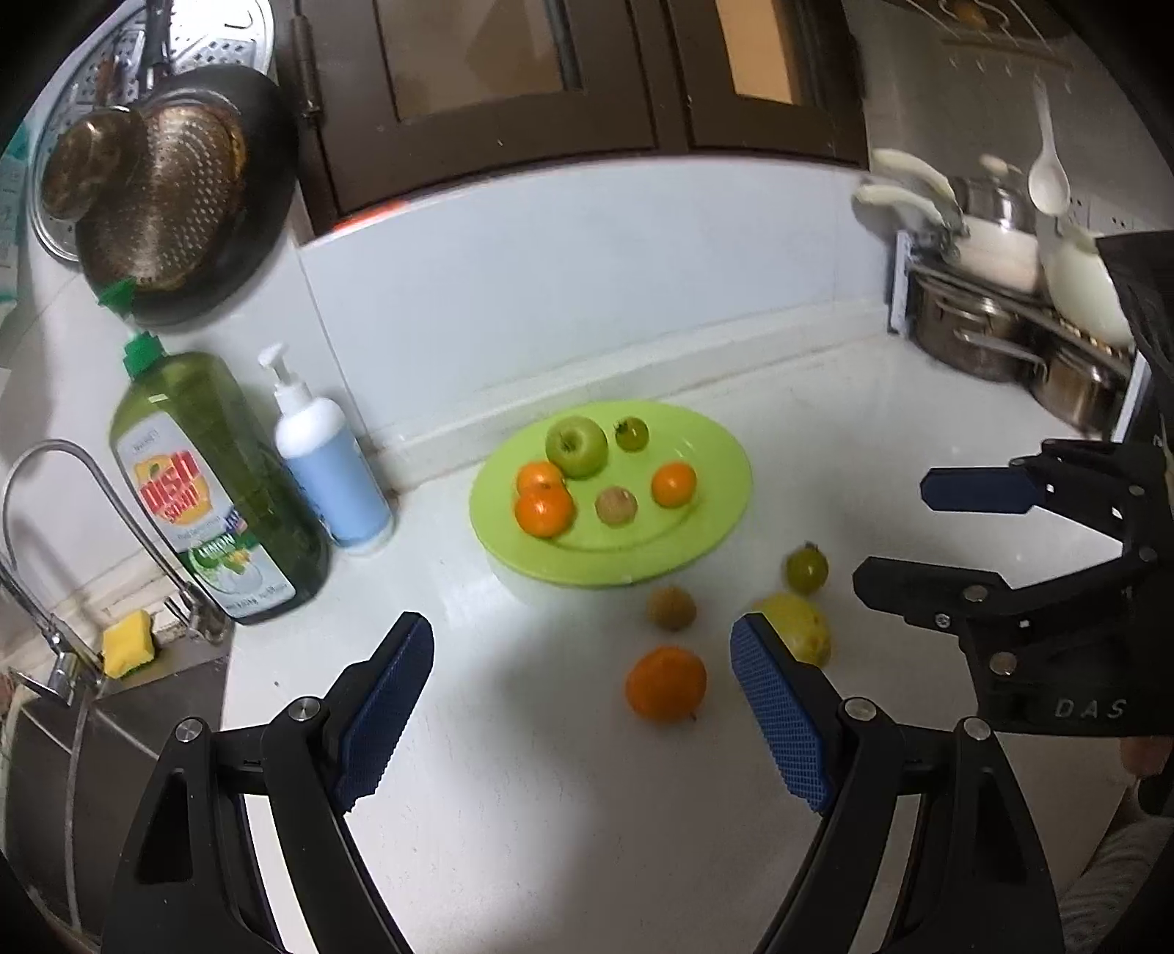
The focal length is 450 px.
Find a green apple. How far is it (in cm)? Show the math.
Pixel: (577, 442)
Edges: (555, 423), (600, 469)
Span in pixels = sqrt((600 - 555)**2 + (469 - 423)**2) = 64 px
Real span ~ 5.1 cm
Distance from the camera = focal length * real span / span in pixels = 450 * 5.1 / 64 = 35.9 cm
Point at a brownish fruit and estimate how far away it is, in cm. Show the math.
Pixel: (670, 607)
Edges: (646, 608), (696, 608)
Span in pixels = 696 - 646 = 50 px
Real span ~ 2.9 cm
Distance from the camera = focal length * real span / span in pixels = 450 * 2.9 / 50 = 26.1 cm
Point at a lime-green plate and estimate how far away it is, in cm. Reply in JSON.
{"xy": [593, 555], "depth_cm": 29.9}
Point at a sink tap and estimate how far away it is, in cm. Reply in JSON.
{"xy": [205, 621], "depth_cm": 29.7}
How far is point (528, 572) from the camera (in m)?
0.28
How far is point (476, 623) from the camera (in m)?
0.28
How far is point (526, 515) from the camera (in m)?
0.31
